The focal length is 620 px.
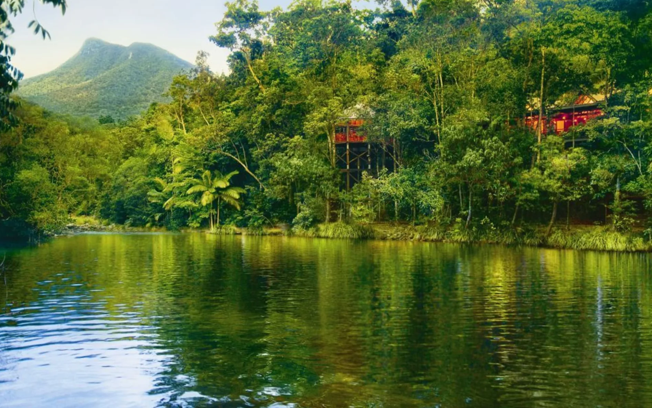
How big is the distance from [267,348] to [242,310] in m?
3.91

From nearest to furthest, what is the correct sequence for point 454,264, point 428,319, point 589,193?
point 428,319
point 454,264
point 589,193

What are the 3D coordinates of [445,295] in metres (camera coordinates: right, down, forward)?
(3.27, 2.51, 16.96)

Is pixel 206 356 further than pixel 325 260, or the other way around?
pixel 325 260

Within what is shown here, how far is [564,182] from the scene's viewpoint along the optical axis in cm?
3385

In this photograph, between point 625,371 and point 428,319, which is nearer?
point 625,371

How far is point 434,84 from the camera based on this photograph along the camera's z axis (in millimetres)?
41892

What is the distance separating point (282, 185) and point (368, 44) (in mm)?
18439

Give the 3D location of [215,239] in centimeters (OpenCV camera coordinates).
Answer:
(-766, 248, 4286)

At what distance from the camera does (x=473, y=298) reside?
1641cm

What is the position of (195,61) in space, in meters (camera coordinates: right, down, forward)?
(-11.49, -12.50, 54.49)

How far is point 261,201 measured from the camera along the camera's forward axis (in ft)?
159

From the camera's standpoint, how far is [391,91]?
136 feet

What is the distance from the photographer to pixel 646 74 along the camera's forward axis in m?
32.5

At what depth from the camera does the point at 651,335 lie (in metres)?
11.8

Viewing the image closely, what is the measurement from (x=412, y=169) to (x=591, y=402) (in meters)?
33.2

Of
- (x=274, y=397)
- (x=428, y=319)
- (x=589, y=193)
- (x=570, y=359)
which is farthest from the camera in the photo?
(x=589, y=193)

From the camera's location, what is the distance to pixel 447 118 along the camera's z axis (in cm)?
3739

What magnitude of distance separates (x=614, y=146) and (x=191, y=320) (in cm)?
2838

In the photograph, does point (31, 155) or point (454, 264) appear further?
point (31, 155)

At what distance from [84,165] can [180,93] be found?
13464 millimetres

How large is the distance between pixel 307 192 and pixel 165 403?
3560cm

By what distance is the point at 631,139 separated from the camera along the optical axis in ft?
110
